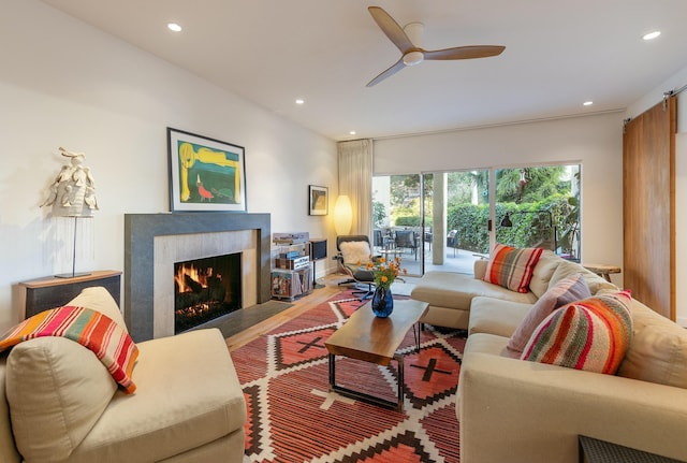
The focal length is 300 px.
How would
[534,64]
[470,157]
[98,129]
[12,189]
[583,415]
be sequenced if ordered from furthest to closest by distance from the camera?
[470,157], [534,64], [98,129], [12,189], [583,415]

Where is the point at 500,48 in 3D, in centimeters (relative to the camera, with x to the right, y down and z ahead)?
(121, -141, 231)

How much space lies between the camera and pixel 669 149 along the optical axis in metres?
3.34

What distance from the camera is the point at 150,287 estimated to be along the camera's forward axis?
2.83 meters

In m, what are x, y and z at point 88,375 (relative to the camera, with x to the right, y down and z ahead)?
(-0.98, 0.55, 1.15)

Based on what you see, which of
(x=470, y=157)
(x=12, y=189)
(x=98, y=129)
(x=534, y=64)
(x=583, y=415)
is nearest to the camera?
(x=583, y=415)

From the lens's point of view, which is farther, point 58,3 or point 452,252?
point 452,252

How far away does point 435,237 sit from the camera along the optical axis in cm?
602

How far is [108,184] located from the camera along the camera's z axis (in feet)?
8.45

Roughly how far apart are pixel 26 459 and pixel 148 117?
2.73 metres

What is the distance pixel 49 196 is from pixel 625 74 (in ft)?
18.5

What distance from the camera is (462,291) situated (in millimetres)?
3057

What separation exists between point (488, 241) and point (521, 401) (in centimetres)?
479

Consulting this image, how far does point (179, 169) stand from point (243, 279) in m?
1.63

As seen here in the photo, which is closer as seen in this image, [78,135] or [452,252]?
[78,135]

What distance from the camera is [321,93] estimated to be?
3875 millimetres

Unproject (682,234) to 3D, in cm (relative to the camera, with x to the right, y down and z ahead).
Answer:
(378, 4, 334)

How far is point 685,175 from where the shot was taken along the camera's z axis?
3322 mm

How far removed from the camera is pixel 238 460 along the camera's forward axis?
4.30 ft

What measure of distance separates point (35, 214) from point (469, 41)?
3.79 metres

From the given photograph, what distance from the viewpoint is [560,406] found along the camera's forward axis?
1.06 m

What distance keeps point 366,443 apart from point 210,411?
0.89m

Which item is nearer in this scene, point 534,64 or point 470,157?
point 534,64
